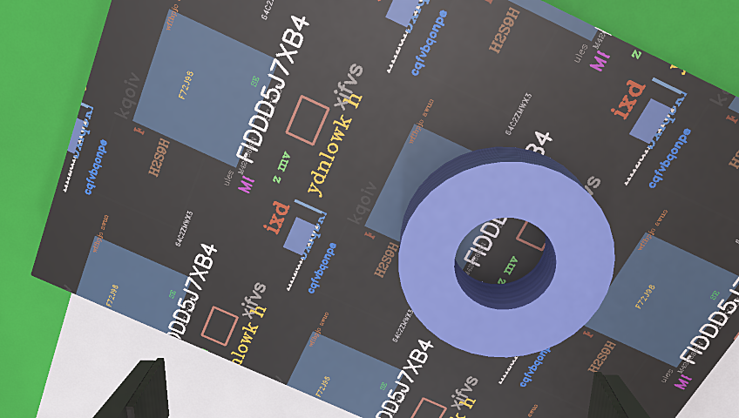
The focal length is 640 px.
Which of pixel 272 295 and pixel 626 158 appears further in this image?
pixel 272 295

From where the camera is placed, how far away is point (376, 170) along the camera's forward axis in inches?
8.55

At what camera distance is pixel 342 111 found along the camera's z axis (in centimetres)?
21.2

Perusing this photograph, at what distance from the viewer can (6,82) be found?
0.767 ft

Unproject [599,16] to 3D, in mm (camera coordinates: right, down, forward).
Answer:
(75, -63, 211)

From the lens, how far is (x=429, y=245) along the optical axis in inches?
8.04

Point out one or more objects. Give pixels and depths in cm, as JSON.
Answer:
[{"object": "book", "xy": [319, 161], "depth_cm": 21.8}]

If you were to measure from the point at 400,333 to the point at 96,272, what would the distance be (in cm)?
11.5

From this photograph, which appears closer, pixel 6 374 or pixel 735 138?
pixel 735 138

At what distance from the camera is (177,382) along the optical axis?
270 mm

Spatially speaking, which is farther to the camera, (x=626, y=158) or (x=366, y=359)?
(x=366, y=359)

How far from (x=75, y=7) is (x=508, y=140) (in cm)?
15.5

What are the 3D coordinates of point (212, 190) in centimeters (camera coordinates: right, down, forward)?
(-5.5, -0.7, 22.4)

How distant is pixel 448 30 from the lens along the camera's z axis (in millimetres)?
201

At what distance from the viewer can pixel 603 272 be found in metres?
0.203

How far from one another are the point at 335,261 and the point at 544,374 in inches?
3.46

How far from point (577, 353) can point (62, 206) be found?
0.634 feet

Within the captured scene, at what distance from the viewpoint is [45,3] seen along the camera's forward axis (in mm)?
223
